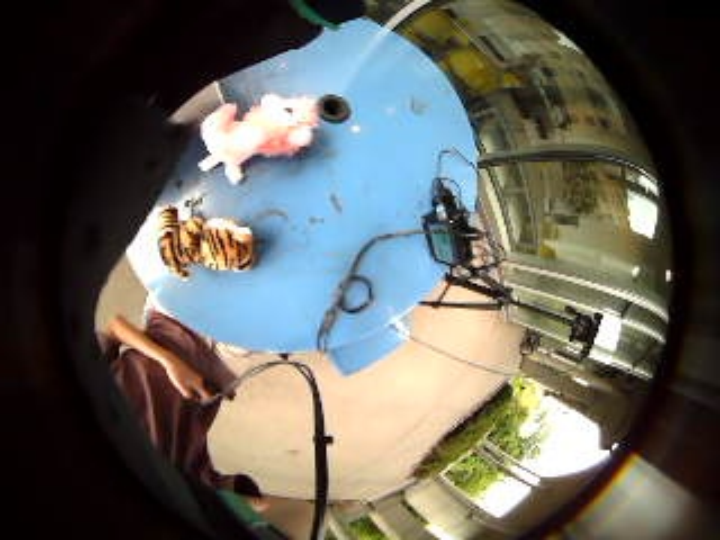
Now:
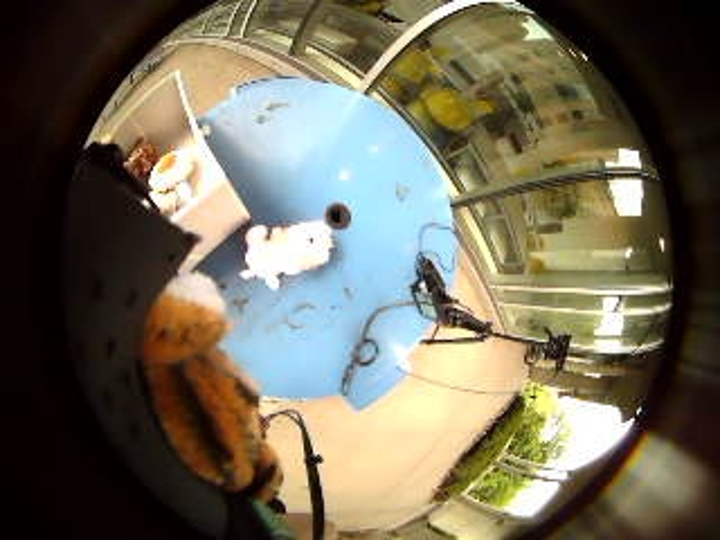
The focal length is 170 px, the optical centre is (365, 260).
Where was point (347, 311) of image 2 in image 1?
[332, 229]
